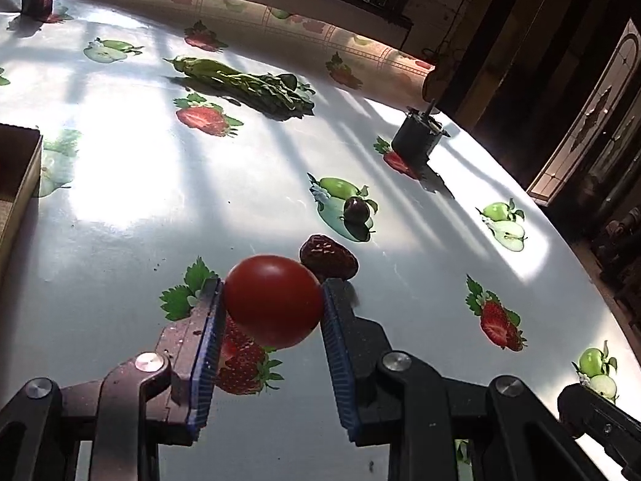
**The red tomato — how wide is it in reality?
A) 0.05 meters
B) 0.08 meters
C) 0.02 meters
D) 0.03 meters**
D)

